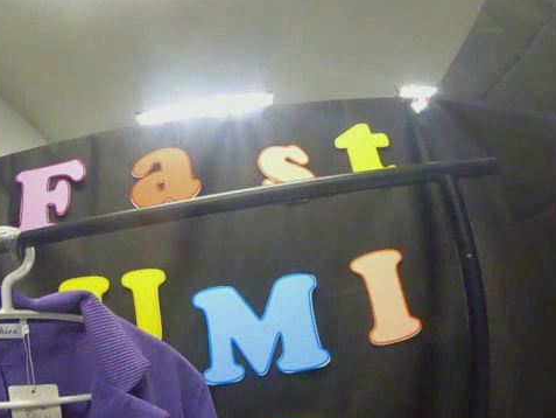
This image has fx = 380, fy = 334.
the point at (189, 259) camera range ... 1082 millimetres
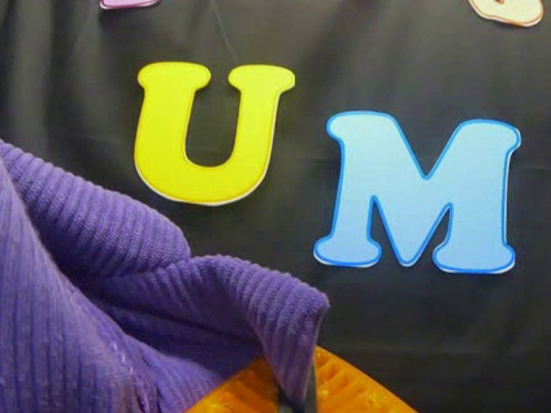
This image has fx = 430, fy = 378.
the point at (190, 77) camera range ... 817 millimetres
